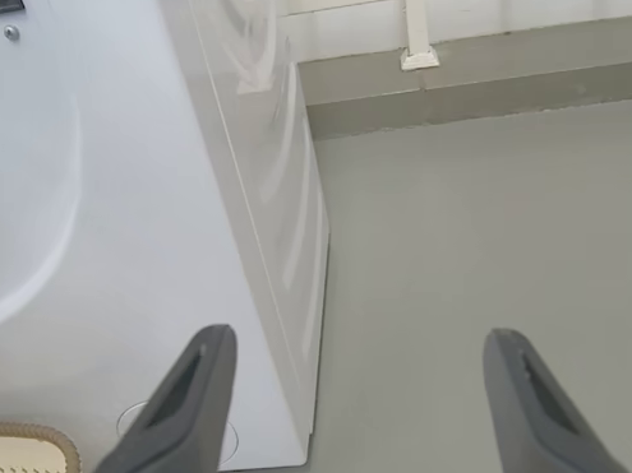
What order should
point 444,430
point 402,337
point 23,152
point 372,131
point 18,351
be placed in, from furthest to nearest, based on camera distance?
point 372,131 → point 402,337 → point 444,430 → point 18,351 → point 23,152

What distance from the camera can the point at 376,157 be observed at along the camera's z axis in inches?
42.48

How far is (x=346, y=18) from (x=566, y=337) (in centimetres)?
76.5

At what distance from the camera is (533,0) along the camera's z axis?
3.921 feet

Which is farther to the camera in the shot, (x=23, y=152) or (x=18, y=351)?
(x=18, y=351)

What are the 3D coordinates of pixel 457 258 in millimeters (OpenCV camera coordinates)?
(184, 29, 791)

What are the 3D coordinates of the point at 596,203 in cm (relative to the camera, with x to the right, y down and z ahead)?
(38.7, -4.5, 83.4)

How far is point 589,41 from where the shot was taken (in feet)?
3.743

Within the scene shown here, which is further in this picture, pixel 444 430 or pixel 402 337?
pixel 402 337

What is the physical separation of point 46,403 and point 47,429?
0.024 meters

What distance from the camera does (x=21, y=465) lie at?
0.523 m

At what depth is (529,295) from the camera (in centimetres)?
70.3

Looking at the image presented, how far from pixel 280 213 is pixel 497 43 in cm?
83.4

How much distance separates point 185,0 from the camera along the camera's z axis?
0.374 meters

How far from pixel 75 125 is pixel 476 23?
1025 millimetres

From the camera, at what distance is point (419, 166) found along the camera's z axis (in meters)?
1.024

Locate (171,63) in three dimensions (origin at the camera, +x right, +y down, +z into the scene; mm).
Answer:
(-80, -98, 355)

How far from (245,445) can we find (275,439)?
27 millimetres

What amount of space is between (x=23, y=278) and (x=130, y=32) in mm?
214

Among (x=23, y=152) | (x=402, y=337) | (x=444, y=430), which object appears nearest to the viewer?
(x=23, y=152)

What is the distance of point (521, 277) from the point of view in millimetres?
734

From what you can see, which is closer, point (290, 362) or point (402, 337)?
point (290, 362)

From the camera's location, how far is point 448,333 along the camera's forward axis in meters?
0.678
